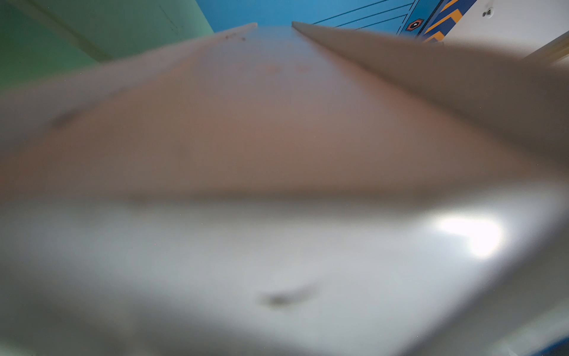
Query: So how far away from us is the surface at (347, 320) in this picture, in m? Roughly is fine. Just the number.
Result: 0.05
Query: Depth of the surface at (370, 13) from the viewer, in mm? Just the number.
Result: 527
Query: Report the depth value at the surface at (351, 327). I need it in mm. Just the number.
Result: 53
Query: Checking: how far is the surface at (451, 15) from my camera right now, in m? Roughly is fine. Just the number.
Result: 0.59
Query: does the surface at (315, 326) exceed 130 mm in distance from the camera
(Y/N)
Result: N
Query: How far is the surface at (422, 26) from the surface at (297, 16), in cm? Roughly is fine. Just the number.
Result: 42
